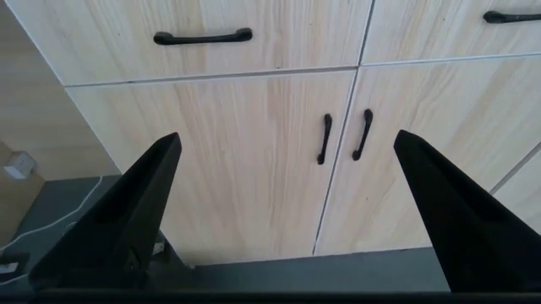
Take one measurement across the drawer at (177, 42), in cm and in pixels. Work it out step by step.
Actual span ≈ 44.6 cm
Edge pixels: (35, 42), (361, 42)
Apparent span = 361 − 35 = 326 px
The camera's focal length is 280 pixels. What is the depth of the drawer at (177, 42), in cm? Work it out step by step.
Distance = focal length × actual span / apparent span = 280 × 44.6 / 326 = 38.3 cm
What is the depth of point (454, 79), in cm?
48.2
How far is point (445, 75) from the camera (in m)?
0.471
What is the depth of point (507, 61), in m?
0.466
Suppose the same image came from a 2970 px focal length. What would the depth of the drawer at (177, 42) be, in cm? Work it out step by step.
Distance = focal length × actual span / apparent span = 2970 × 44.6 / 326 = 406.3 cm
